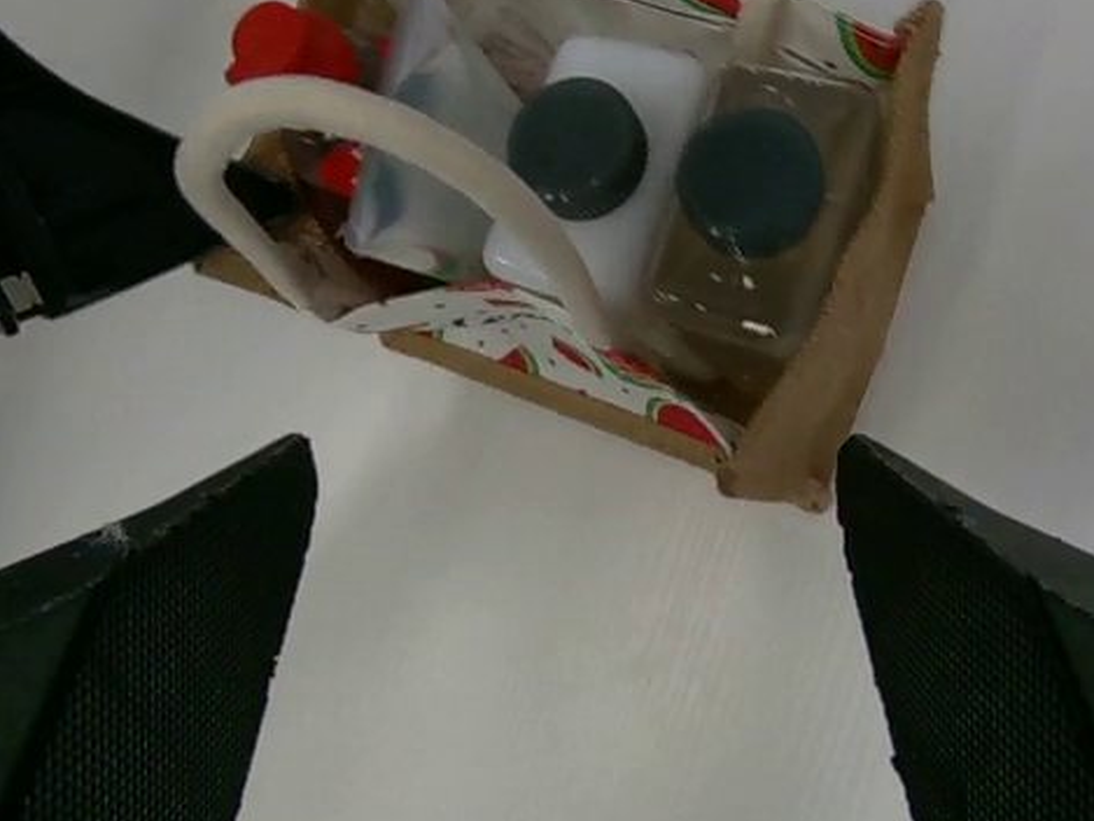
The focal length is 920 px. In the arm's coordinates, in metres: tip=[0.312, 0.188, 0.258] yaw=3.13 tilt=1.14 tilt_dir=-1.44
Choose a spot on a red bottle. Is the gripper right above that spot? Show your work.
Red bottle: pixel (281, 40)
Spot straight below the gripper: (747, 516)
Gap right in the picture ≈ -0.090 m
Gap up in the picture ≈ 0.111 m
Picture right, in the arm's axes = (cos(yaw), sin(yaw)) = (cos(3.13), sin(3.13)) = (-1.000, 0.012)
Picture up, in the arm's axes = (-sin(yaw), cos(yaw)) = (-0.012, -1.000)
Move = gap right × picture right + gap up × picture up = -0.090 × (-1.000, 0.012) + 0.111 × (-0.012, -1.000) = (0.089, -0.112) m
Goal = tip + move = (0.312, 0.188) + (0.089, -0.112) = (0.401, 0.076) m
Length of the move = √(0.089² + (-0.112)²) = 0.143 m
Lined up (within 0.02 m)? 0.143 ≥ 0.02, so no
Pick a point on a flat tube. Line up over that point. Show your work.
Flat tube: pixel (425, 204)
Spot straight below the gripper: (747, 516)
Gap right in the picture ≈ -0.061 m
Gap up in the picture ≈ 0.073 m
Picture right, in the arm's axes = (cos(yaw), sin(yaw)) = (cos(3.13), sin(3.13)) = (-1.000, 0.012)
Picture up, in the arm's axes = (-sin(yaw), cos(yaw)) = (-0.012, -1.000)
Move = gap right × picture right + gap up × picture up = -0.061 × (-1.000, 0.012) + 0.073 × (-0.012, -1.000) = (0.060, -0.074) m
Goal = tip + move = (0.312, 0.188) + (0.060, -0.074) = (0.372, 0.114) m
Length of the move = √(0.060² + (-0.074)²) = 0.095 m
Lined up already (within 0.02 m)? 0.095 ≥ 0.02, so no
